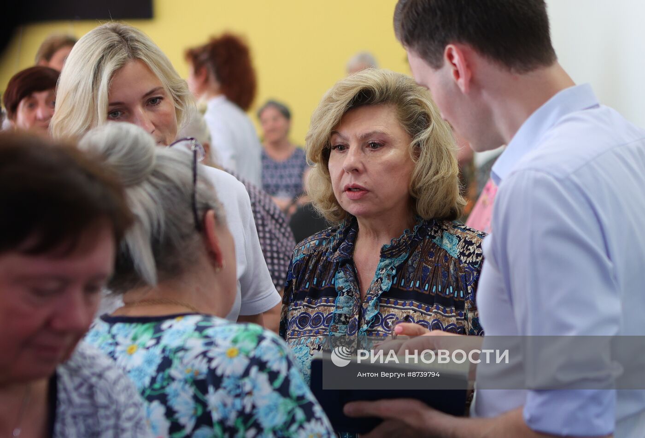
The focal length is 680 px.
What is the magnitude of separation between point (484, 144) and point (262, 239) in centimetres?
160

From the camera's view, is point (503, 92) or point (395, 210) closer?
point (503, 92)

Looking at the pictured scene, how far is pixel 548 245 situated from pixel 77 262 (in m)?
0.79

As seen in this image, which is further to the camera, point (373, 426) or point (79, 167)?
point (373, 426)

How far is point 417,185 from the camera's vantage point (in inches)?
91.4

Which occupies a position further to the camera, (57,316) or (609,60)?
(609,60)

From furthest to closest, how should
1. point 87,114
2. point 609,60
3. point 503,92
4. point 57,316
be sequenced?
point 609,60
point 87,114
point 503,92
point 57,316

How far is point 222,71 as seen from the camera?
487 cm

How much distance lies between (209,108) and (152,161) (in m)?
3.56

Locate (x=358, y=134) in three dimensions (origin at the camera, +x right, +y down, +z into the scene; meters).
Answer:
(0.12, -0.29, 2.35)

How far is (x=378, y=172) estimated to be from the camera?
2.30m

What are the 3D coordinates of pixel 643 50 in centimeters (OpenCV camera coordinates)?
(135, -71, 284)

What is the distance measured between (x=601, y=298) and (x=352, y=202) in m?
1.18

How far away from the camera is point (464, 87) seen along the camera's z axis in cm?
140

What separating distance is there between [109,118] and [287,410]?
50.4 inches

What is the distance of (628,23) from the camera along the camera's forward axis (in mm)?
3080

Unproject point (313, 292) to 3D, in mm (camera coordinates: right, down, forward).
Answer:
(-32, 247, 2270)

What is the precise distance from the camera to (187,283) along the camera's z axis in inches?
52.9

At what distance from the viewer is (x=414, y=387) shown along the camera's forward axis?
1.49 m

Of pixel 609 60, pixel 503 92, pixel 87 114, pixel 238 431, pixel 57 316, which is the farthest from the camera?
pixel 609 60

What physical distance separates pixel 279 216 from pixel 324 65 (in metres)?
5.19

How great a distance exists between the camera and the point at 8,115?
3285 millimetres

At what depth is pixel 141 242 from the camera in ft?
4.10
